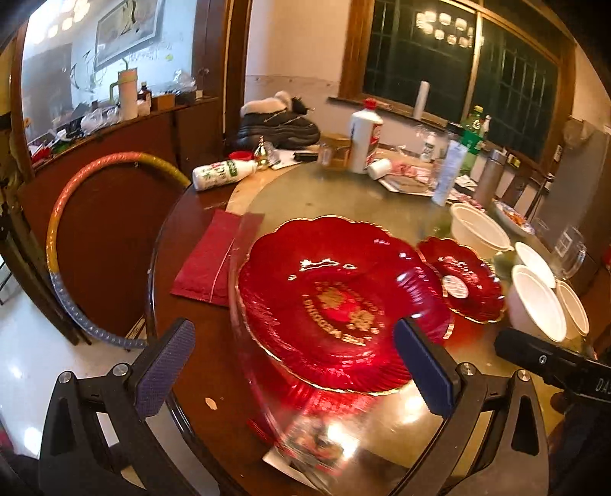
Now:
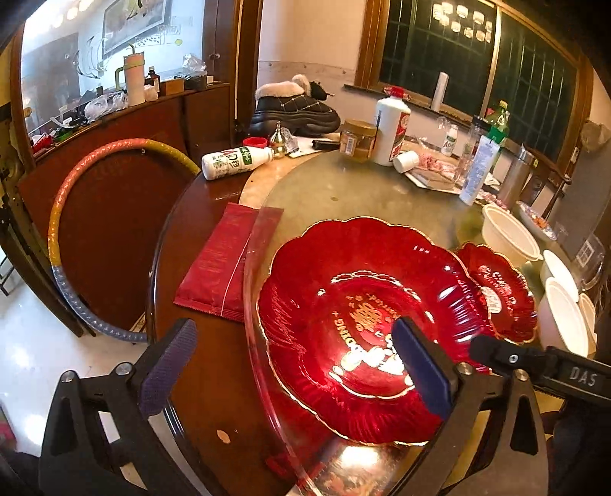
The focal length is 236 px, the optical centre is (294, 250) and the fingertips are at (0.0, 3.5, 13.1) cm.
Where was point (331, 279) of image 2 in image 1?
[300, 267]
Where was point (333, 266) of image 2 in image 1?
[301, 257]
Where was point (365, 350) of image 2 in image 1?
[331, 325]
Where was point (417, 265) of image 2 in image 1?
[376, 255]
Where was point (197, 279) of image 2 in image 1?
[189, 273]
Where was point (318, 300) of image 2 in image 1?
[289, 284]
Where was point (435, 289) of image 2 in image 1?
[393, 274]
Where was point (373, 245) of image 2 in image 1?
[337, 239]
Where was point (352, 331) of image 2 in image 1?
[319, 309]
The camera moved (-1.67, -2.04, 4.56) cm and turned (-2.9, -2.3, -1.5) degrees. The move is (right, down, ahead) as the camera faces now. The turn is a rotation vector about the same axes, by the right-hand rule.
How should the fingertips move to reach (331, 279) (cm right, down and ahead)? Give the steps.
Same point in image 1: (300, 267)
Lens distortion: small
Corrected for the turn = (300, 267) rotated by (2.9, 2.3, 1.5) degrees = (309, 255)
Parallax in y = 255 - 279 = -24 px
Pixels from centre = 255 - 250 = 5 px
Depth = (focal length * move down - pixels from centre * move ahead) / parallax = (236 * (-2.04) - 5 * 4.56) / (-24) = (-481.44 - 22.8) / (-24) = -504.24 / (-24) = 21.0 cm
Right of the camera = (x - centre x) * depth / focal length = (331 - 294) * 21.0 / 236 = 3.3 cm
Down from the camera = (y - centre y) * depth / focal length = (279 - 250) * 21.0 / 236 = 2.6 cm
Offset = (right, down, depth) - fingertips = (3.3, 2.6, 21.0) - (0.0, 3.5, 13.1) = (3.3, -0.9, 7.9) cm
Between the fingers? no
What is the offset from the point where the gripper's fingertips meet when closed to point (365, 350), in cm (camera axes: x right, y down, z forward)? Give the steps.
Same point in image 1: (331, 325)
Lens distortion: too large to triangulate
Depth ~ 17.6 cm
Right of the camera ~ 5.9 cm
Down from the camera ~ 8.3 cm
Offset = (right, down, depth) - fingertips = (5.9, 8.3, 17.6) - (0.0, 3.5, 13.1) = (5.9, 4.8, 4.5) cm
Between the fingers? no
